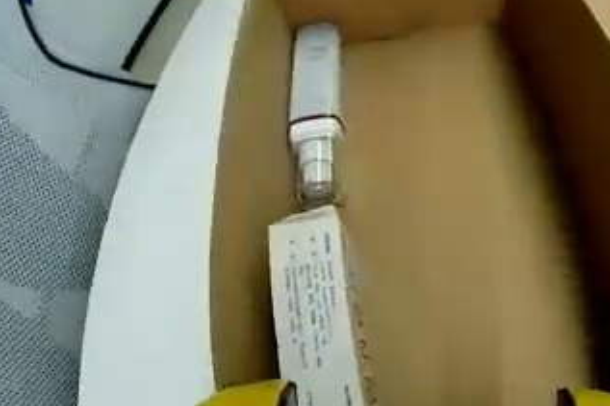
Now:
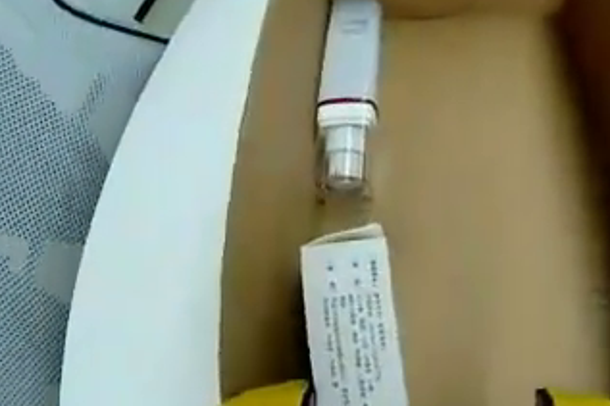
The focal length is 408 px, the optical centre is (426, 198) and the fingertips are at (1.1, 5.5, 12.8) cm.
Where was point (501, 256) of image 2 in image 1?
[466, 241]
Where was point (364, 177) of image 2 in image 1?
[334, 183]
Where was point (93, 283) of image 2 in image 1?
[101, 325]
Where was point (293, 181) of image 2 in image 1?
[272, 191]
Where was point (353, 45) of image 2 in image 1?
[316, 69]
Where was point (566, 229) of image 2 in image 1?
[526, 213]
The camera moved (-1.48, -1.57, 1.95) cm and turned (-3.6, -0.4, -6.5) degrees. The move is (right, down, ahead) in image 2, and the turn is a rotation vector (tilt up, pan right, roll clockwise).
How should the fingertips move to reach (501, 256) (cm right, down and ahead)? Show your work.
Match in image 1: (466, 241)
Lens distortion: small
Corrected for the turn = (466, 241) rotated by (3.6, 0.4, 6.5) degrees = (465, 220)
Disparity in x = 465 − 501 = -36 px
Pixels from centre = 465 − 426 = 39 px
Depth = (focal length × move right − pixels from centre × move ahead) / disparity = (408 × (-1.48) − 39 × 1.95) / (-36) = (-603.84 − 76.05) / (-36) = -679.89 / (-36) = 18.9 cm
Right of the camera = (x − centre x) × depth / focal length = (501 − 426) × 18.9 / 408 = 3.5 cm
Down from the camera = (y − centre y) × depth / focal length = (256 − 198) × 18.9 / 408 = 2.7 cm
From the fingertips = (right, down, depth) − fingertips = (3.5, 2.7, 18.9) − (1.1, 5.5, 12.8) = (2.4, -2.8, 6.1) cm
Between the fingers? no
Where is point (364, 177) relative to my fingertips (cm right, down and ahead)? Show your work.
Match in image 1: (334, 183)
Lens distortion: small
Corrected for the turn = (334, 183) rotated by (3.6, 0.4, 6.5) degrees = (340, 147)
Disparity in y = 147 − 177 = -30 px
Pixels from centre = 147 − 198 = -51 px
Depth = (focal length × move down − pixels from centre × move ahead) / disparity = (408 × (-1.57) − (-51) × 1.95) / (-30) = (-640.56 − (-99.45)) / (-30) = -541.11 / (-30) = 18.0 cm
Right of the camera = (x − centre x) × depth / focal length = (364 − 426) × 18.0 / 408 = -2.7 cm
Down from the camera = (y − centre y) × depth / focal length = (177 − 198) × 18.0 / 408 = -0.9 cm
From the fingertips = (right, down, depth) − fingertips = (-2.7, -0.9, 18.0) − (1.1, 5.5, 12.8) = (-3.8, -6.4, 5.2) cm
Between the fingers? no
